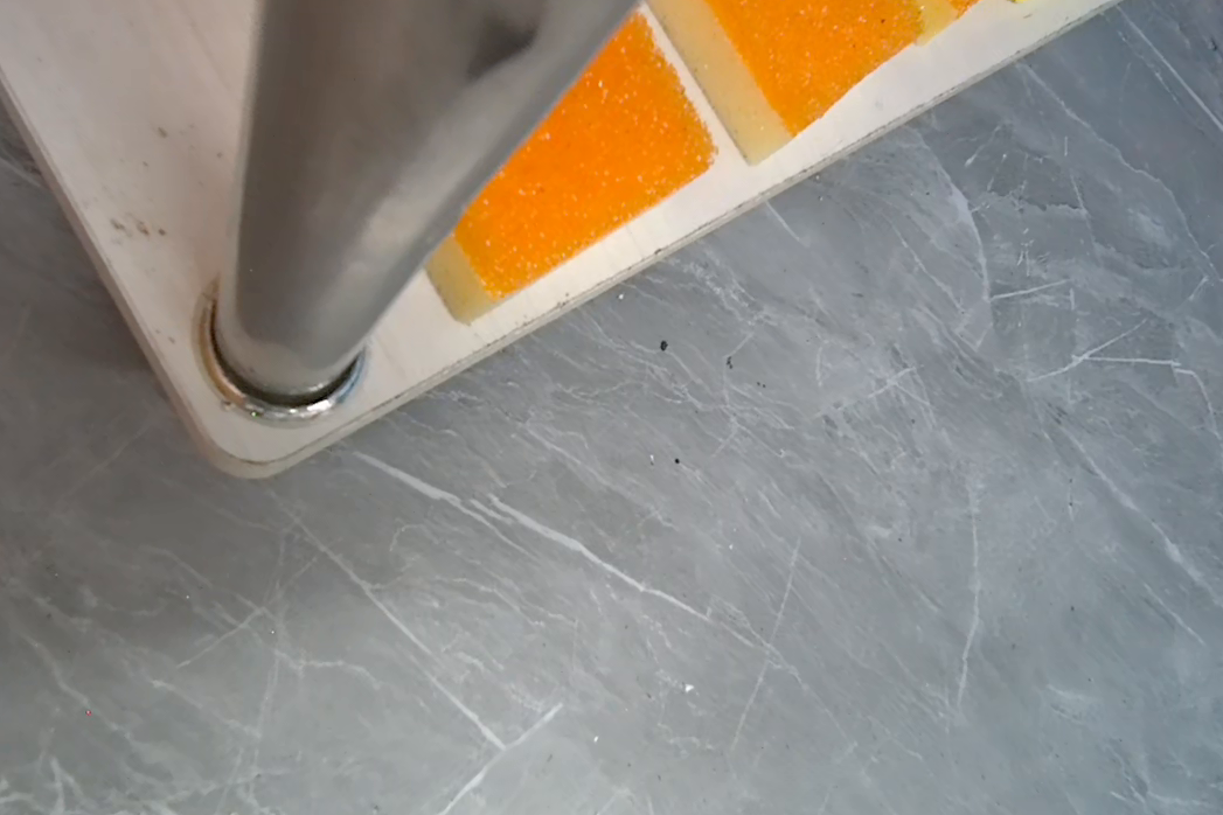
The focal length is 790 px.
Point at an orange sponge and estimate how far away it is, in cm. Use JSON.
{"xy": [617, 147], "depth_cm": 17.1}
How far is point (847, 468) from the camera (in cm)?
30.6
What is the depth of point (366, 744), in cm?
20.8
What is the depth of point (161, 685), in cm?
18.9
